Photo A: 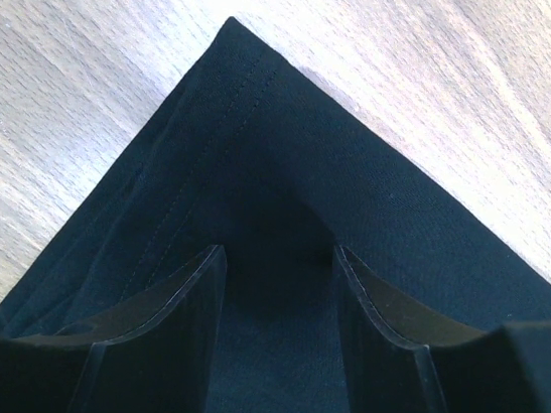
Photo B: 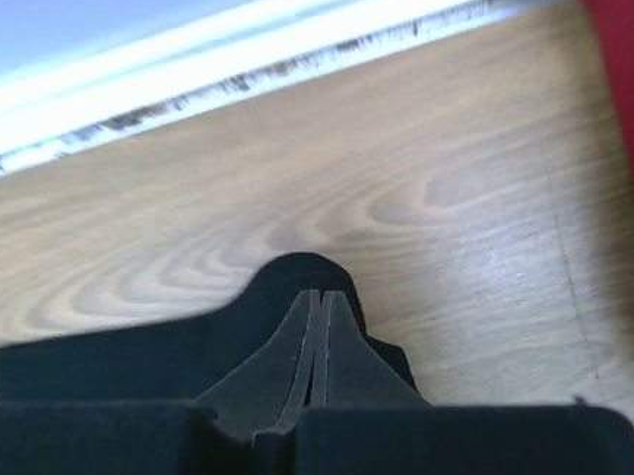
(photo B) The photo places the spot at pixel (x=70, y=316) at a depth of 10 inches.
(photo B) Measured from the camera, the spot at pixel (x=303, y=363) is 4 inches away.
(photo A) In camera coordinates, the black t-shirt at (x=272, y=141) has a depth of 6 inches.
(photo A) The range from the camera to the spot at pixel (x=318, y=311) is 7 inches.
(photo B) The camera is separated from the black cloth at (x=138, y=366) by 9 inches.
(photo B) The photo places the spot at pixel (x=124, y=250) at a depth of 9 inches.
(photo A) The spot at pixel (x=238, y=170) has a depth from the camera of 6 inches.
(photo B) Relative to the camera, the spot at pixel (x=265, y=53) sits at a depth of 9 inches.
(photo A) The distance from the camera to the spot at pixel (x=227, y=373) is 7 inches.
